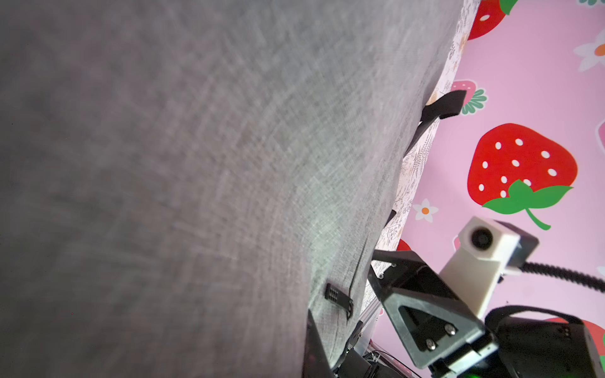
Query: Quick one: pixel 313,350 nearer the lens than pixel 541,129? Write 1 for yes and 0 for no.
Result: 1
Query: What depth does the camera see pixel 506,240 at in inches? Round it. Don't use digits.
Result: Seven inches.
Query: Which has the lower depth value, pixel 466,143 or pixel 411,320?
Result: Pixel 411,320.
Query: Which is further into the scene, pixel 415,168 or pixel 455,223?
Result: Pixel 455,223.
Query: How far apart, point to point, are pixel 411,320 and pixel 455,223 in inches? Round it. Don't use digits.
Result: Nineteen inches.
